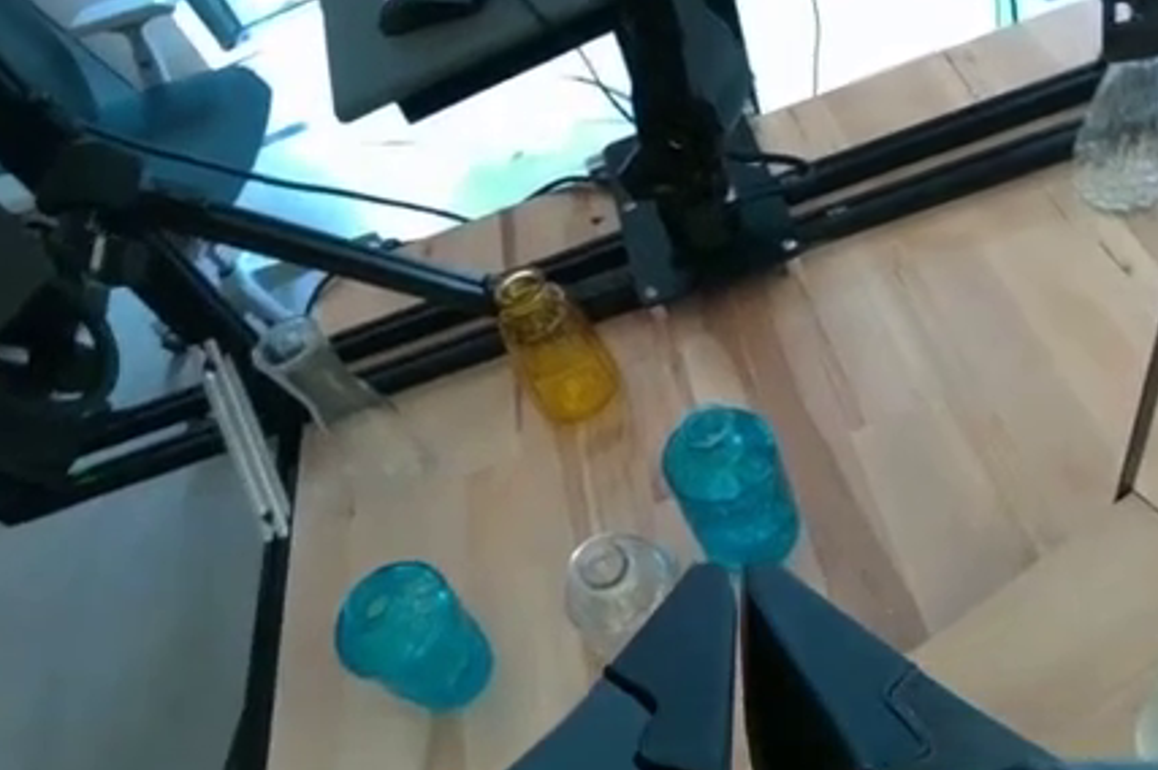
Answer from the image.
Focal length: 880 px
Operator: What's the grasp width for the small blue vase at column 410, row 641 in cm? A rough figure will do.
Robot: Somewhere near 6 cm.
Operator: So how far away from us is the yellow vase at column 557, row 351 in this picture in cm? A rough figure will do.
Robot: Its depth is about 59 cm.
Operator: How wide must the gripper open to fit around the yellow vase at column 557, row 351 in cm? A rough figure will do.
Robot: 6 cm
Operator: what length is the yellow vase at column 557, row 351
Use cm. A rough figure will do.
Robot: around 11 cm
